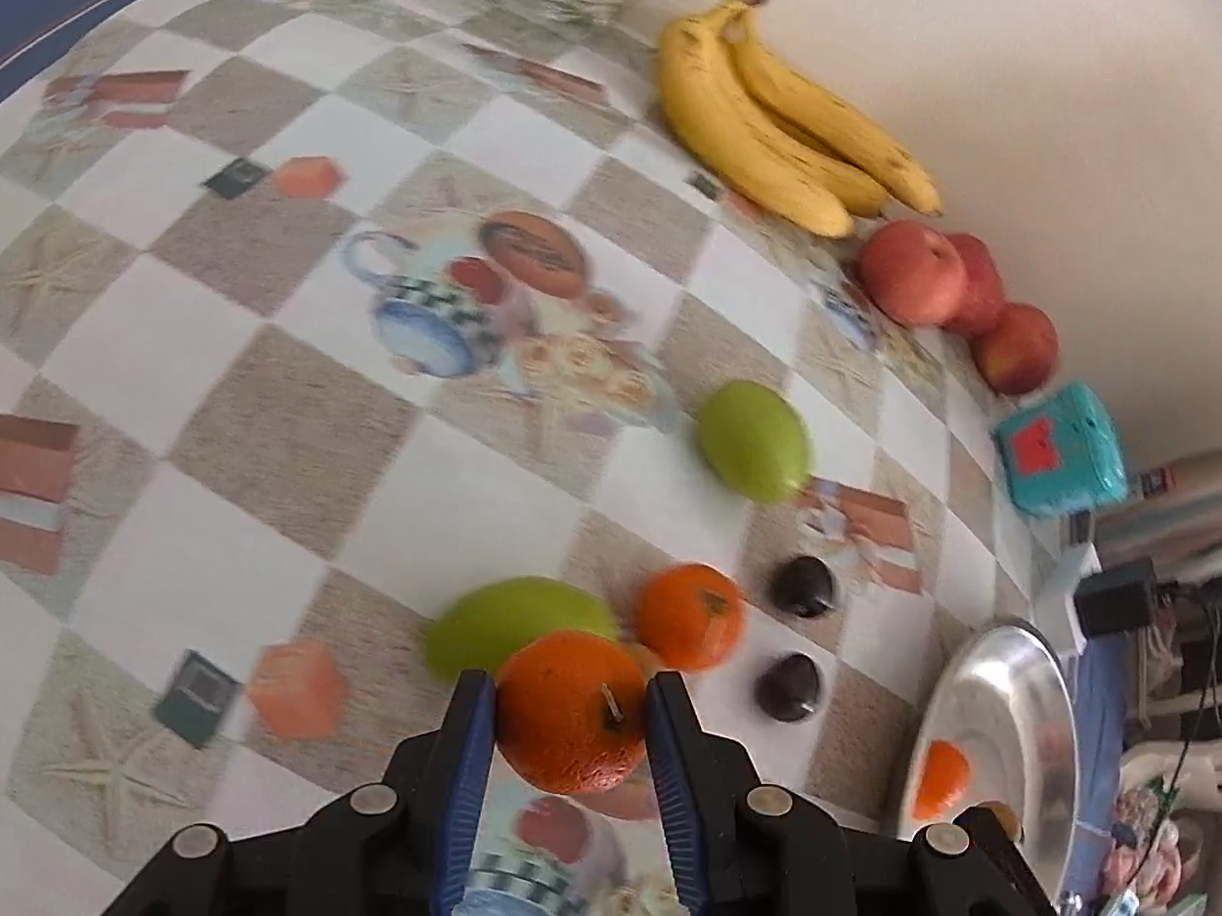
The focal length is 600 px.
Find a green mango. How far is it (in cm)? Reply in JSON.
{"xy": [511, 614], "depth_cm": 15.9}
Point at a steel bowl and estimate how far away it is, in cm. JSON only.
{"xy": [1000, 697], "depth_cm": 28.4}
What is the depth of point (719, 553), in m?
0.229
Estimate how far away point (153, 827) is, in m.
0.128
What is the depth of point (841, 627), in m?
0.245
